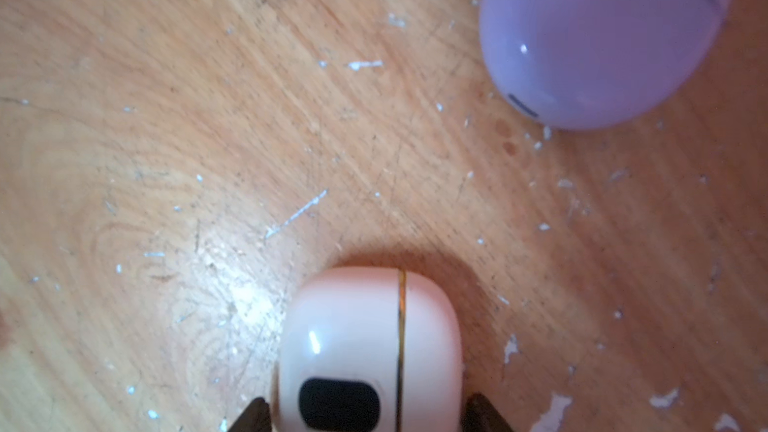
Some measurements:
Prompt: In the camera image, which side of the shut lavender case at (607, 30) is the gripper on: left or right?
Response: left

Prompt: how far and which way, in camera directions (left/right, up/down, forward/back), is the shut cream case at (356, 327) from the shut lavender case at (607, 30)? Answer in centimetres. Count left and down and forward as positive.
Response: (+5.2, +6.0, +0.6)

